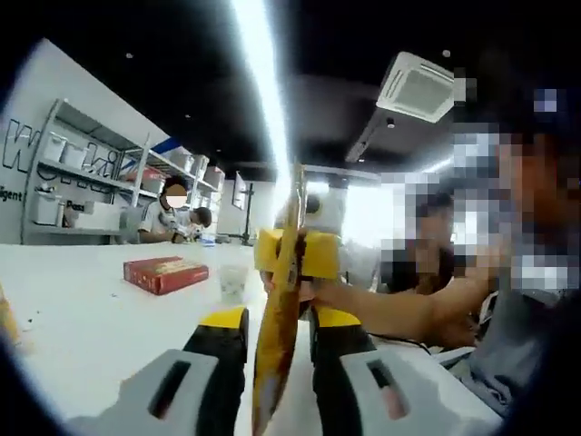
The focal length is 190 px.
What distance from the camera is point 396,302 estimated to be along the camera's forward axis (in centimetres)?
26.4

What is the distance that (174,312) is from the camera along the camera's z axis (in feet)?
0.977

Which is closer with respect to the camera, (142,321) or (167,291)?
(142,321)

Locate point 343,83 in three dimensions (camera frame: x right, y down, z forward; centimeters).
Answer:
(70.7, -168.1, 183.2)

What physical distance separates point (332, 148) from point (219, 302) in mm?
3952

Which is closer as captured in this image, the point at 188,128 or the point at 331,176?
the point at 188,128

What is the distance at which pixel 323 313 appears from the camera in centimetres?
9.2

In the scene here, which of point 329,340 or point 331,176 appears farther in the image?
point 331,176

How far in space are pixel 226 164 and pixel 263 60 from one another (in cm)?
386.4

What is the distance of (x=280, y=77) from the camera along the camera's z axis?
1.892m

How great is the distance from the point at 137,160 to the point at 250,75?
6.405 feet

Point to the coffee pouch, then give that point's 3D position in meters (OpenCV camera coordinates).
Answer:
[277, 336], at (-0.004, 0.050, 0.071)

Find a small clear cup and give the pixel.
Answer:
(232,282)

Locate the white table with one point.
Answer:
(82,318)

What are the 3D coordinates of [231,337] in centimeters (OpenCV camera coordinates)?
(-2.5, 5.4, 7.4)

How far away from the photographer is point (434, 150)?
2688mm

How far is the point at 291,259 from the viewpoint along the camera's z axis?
77 millimetres

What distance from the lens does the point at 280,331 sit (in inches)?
2.83

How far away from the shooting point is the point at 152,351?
6.52 inches

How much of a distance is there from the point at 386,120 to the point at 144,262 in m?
3.210
